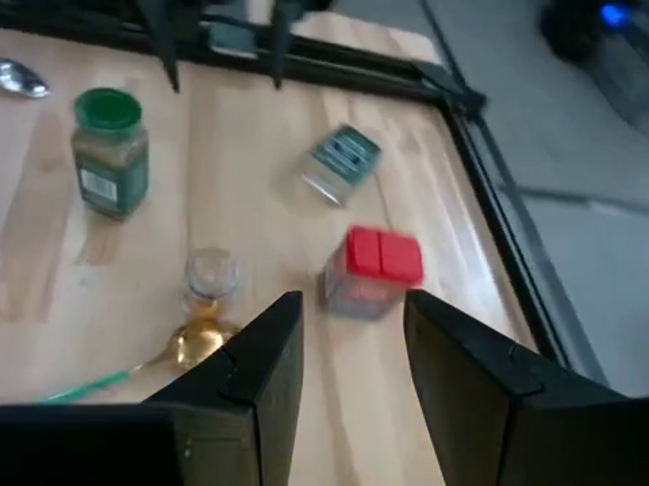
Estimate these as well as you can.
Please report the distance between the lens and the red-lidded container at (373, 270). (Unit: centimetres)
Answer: ~33.9 centimetres
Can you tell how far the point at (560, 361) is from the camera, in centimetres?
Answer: ~43.8 centimetres
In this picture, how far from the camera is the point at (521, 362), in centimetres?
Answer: ~7.1 centimetres
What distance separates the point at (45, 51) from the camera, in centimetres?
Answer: ~45.5 centimetres
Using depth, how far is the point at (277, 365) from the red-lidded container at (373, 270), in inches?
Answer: ~10.8 inches
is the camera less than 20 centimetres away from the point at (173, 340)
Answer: no
